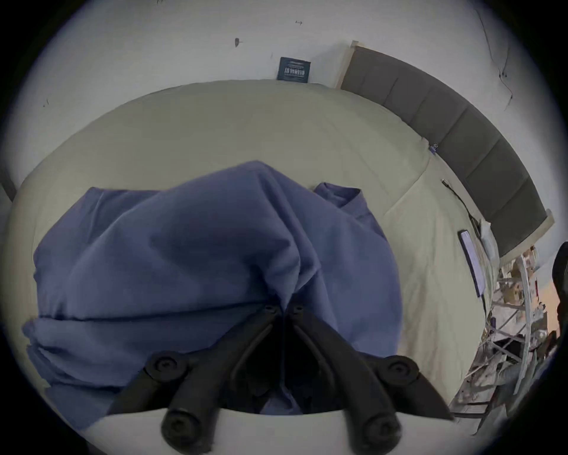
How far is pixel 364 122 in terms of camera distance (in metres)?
0.370

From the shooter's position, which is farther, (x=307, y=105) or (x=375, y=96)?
(x=375, y=96)

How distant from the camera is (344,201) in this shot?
0.173 meters

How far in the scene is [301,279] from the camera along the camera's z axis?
0.350ft

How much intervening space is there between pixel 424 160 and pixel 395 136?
11.2 cm

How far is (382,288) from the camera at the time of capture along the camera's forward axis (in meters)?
0.121

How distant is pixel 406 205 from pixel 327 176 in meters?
0.144

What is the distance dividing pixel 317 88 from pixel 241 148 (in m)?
0.636

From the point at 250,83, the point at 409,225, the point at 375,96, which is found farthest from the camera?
the point at 375,96

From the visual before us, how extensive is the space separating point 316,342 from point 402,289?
150 mm

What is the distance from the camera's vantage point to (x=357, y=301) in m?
0.115

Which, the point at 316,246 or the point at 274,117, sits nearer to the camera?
the point at 316,246

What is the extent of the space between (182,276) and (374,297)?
0.144 m

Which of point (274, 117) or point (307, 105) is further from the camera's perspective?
point (307, 105)

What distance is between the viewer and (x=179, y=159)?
0.179 metres

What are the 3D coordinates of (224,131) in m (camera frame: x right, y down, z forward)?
(-0.094, -0.155, 0.228)

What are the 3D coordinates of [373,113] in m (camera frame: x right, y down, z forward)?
(0.328, -0.423, 0.464)

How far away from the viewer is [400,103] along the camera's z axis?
45.7 cm

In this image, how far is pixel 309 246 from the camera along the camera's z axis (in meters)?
0.111

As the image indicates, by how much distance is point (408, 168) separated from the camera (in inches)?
11.37

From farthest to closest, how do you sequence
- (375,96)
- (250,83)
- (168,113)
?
(375,96) → (250,83) → (168,113)

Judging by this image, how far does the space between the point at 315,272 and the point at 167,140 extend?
27.9 cm

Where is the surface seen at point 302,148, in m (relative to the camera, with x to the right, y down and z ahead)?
(0.028, -0.119, 0.233)
